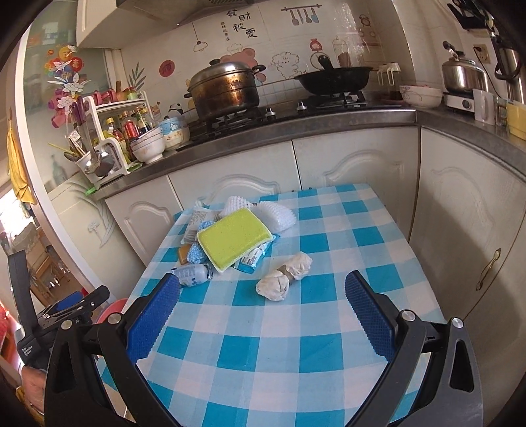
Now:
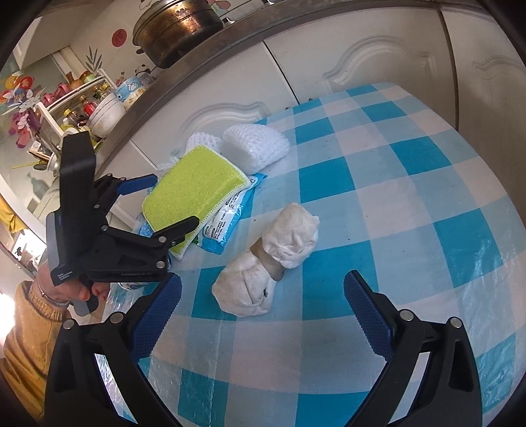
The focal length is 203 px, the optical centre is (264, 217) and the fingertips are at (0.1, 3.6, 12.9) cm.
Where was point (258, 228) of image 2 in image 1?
[277, 262]
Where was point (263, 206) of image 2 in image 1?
[278, 252]
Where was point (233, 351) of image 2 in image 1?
[263, 320]
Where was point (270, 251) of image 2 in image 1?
[289, 270]
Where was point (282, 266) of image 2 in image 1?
[293, 278]
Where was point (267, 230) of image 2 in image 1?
[289, 261]
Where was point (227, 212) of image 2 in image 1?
[257, 251]
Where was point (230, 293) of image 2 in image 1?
[271, 285]
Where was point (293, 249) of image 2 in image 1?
[299, 271]
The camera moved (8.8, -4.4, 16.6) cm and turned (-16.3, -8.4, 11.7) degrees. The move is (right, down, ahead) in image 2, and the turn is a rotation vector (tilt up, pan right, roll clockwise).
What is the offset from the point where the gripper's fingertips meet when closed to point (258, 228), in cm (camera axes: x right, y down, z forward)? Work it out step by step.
Same point in image 1: (277, 262)
Lens distortion: small
With the camera's turn undone = (277, 262) rotated by (16.3, 8.4, -11.7) degrees = (310, 198)
Parallax in x = 310 − 258 = 52 px
Pixels from centre = 310 − 264 = 46 px
Depth = (focal length × move right − pixels from centre × move ahead) ÷ parallax = (203 × 8.8 − 46 × 16.6) ÷ 52 = (1786.4 − 763.6) ÷ 52 = 1022.8 ÷ 52 = 19.7 cm
Right of the camera = (x − centre x) × depth ÷ focal length = (258 − 264) × 19.7 ÷ 203 = -0.6 cm
Down from the camera = (y − centre y) × depth ÷ focal length = (228 − 217) × 19.7 ÷ 203 = 1.1 cm
From the fingertips = (right, down, depth) − fingertips = (-0.6, 1.1, 19.7) − (0.1, 3.6, 12.9) = (-0.7, -2.5, 6.8) cm
Would the fingertips close on that exact spot? no
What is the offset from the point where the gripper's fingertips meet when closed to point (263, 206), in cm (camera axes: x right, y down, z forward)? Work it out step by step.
Same point in image 1: (278, 252)
Lens distortion: small
With the camera's turn undone = (278, 252) rotated by (16.3, 8.4, -11.7) degrees = (309, 187)
Parallax in x = 309 − 263 = 46 px
Pixels from centre = 309 − 264 = 45 px
Depth = (focal length × move right − pixels from centre × move ahead) ÷ parallax = (203 × 8.8 − 45 × 16.6) ÷ 46 = (1786.4 − 747) ÷ 46 = 1039.4 ÷ 46 = 22.6 cm
Right of the camera = (x − centre x) × depth ÷ focal length = (263 − 264) × 22.6 ÷ 203 = -0.1 cm
Down from the camera = (y − centre y) × depth ÷ focal length = (206 − 217) × 22.6 ÷ 203 = -1.2 cm
From the fingertips = (right, down, depth) − fingertips = (-0.1, -1.2, 22.6) − (0.1, 3.6, 12.9) = (-0.2, -4.8, 9.7) cm
Would the fingertips close on that exact spot? no
